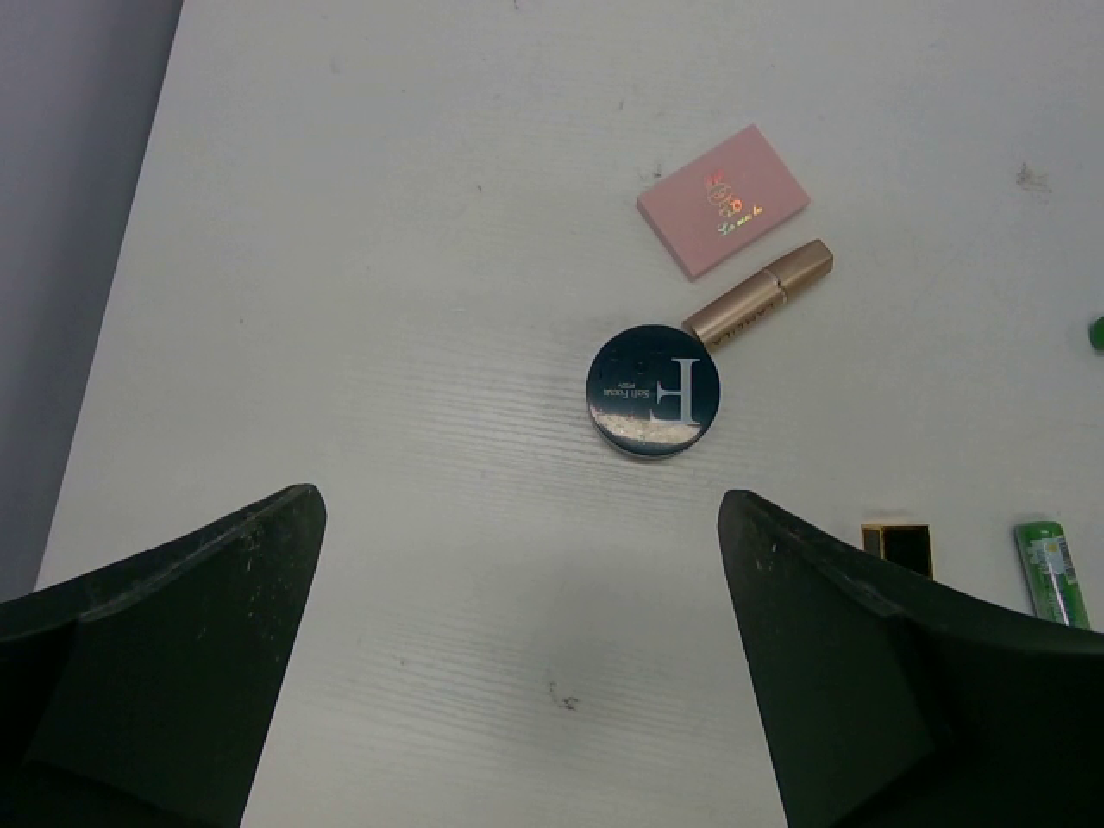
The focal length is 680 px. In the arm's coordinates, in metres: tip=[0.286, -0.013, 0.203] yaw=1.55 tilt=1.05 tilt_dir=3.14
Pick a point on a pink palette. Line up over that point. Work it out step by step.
Pink palette: at (711, 207)
Where the gripper would land: (548, 521)
Gap right in the image ≈ 0.084 m
Gap up in the image ≈ 0.159 m
Image right, in the arm's axes = (cos(yaw), sin(yaw)) = (cos(1.55), sin(1.55)) = (0.021, 1.000)
Image up, in the arm's axes = (-sin(yaw), cos(yaw)) = (-1.000, 0.021)
Move = gap right × image right + gap up × image up = 0.084 × (0.021, 1.000) + 0.159 × (-1.000, 0.021) = (-0.157, 0.087) m
Goal = tip + move = (0.286, -0.013) + (-0.157, 0.087) = (0.129, 0.074) m
Distance to move = √((-0.157)² + 0.087²) = 0.179 m
Lined up before the move (within 0.02 m)? 0.179 ≥ 0.02, so no
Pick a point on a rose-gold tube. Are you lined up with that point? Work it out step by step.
Rose-gold tube: at (761, 294)
Where the gripper would land: (548, 521)
Gap right in the image ≈ 0.105 m
Gap up in the image ≈ 0.109 m
Image right, in the arm's axes = (cos(yaw), sin(yaw)) = (cos(1.55), sin(1.55)) = (0.021, 1.000)
Image up, in the arm's axes = (-sin(yaw), cos(yaw)) = (-1.000, 0.021)
Move = gap right × image right + gap up × image up = 0.105 × (0.021, 1.000) + 0.109 × (-1.000, 0.021) = (-0.107, 0.107) m
Goal = tip + move = (0.286, -0.013) + (-0.107, 0.107) = (0.179, 0.094) m
Distance to move = √((-0.107)² + 0.107²) = 0.151 m
Lined up (within 0.02 m)? 0.151 ≥ 0.02, so no
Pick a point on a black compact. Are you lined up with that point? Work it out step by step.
Black compact: at (652, 383)
Where the gripper would land: (548, 521)
Gap right in the image ≈ 0.050 m
Gap up in the image ≈ 0.063 m
Image right, in the arm's axes = (cos(yaw), sin(yaw)) = (cos(1.55), sin(1.55)) = (0.021, 1.000)
Image up, in the arm's axes = (-sin(yaw), cos(yaw)) = (-1.000, 0.021)
Move = gap right × image right + gap up × image up = 0.050 × (0.021, 1.000) + 0.063 × (-1.000, 0.021) = (-0.062, 0.051) m
Goal = tip + move = (0.286, -0.013) + (-0.062, 0.051) = (0.224, 0.038) m
Distance to move = √((-0.062)² + 0.051²) = 0.080 m
Lined up (within 0.02 m)? 0.080 ≥ 0.02, so no
